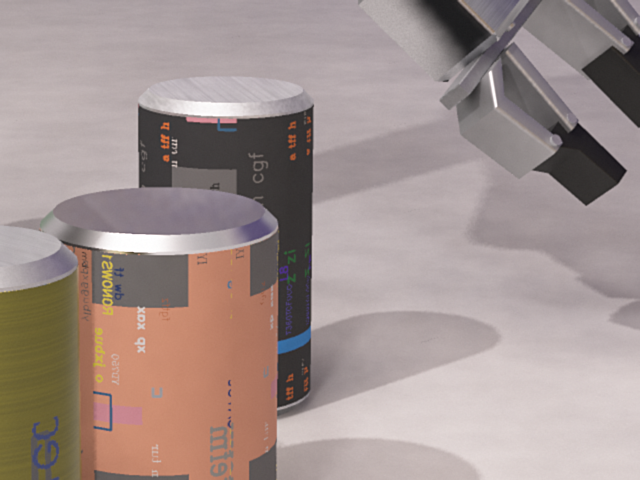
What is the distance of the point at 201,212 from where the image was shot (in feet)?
2.243

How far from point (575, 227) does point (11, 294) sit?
0.656 m

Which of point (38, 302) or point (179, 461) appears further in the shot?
point (179, 461)

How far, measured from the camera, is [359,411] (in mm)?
845

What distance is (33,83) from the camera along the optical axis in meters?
1.543

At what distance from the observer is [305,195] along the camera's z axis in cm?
82.5

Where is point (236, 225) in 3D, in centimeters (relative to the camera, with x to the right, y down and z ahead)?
(-2.5, -0.4, 66.8)

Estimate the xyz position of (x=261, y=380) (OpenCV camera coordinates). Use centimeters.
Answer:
(-1.8, 4.3, 68.1)

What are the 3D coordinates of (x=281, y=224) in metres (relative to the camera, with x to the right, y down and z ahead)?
(-0.014, -0.006, 0.816)

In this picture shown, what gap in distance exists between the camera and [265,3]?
195.7 cm

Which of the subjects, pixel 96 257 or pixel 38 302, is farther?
pixel 96 257

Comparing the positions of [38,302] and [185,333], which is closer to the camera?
[38,302]

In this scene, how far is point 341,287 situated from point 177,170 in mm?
228

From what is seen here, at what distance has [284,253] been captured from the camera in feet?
2.688

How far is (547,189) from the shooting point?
1231 millimetres

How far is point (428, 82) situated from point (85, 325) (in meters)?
0.926

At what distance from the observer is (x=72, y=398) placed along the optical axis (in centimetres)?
54.2

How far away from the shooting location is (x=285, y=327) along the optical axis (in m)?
0.827

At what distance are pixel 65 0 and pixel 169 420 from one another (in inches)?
52.60

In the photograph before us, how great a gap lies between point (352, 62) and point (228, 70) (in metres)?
0.101

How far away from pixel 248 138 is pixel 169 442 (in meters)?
0.168
